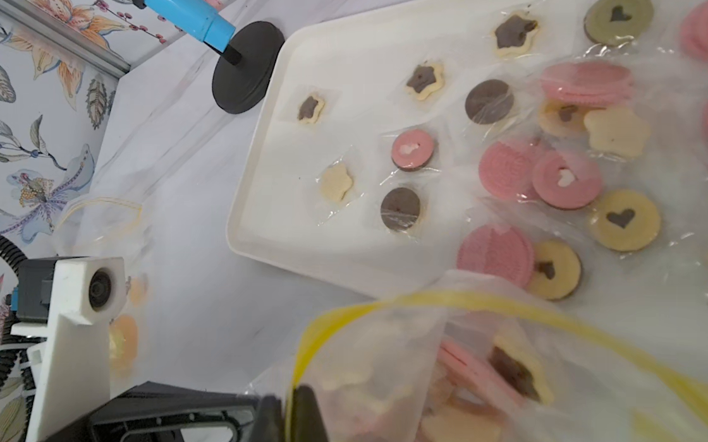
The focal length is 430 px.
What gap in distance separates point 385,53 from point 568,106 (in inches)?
6.27

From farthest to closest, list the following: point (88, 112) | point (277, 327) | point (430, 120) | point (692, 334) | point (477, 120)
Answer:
point (88, 112) > point (277, 327) > point (430, 120) > point (477, 120) > point (692, 334)

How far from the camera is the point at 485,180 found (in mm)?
288

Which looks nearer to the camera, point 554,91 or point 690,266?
point 690,266

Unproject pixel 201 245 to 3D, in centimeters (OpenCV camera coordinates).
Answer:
(-17.0, 2.5, 44.9)

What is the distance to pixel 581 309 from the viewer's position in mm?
238

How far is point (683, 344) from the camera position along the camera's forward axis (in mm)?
226

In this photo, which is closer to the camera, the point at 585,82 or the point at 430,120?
the point at 585,82

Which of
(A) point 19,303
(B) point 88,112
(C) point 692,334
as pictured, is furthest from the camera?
(B) point 88,112

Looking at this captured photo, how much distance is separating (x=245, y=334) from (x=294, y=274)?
0.070m

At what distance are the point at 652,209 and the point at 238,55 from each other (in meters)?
0.402

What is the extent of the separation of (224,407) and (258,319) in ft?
0.627

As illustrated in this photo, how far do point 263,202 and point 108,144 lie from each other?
0.429 m

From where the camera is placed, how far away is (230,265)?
416 millimetres

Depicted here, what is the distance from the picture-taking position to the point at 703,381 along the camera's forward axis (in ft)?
0.734

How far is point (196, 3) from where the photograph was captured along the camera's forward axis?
0.340m

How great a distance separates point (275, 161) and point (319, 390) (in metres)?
0.290

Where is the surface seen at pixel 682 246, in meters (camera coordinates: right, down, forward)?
(0.148, 0.009, 0.230)

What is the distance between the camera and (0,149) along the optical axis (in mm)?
587

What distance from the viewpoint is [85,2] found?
60.1cm

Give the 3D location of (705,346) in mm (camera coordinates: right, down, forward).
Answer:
(152, 50, 226)

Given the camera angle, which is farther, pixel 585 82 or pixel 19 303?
pixel 585 82

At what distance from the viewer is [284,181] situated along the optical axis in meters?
0.398
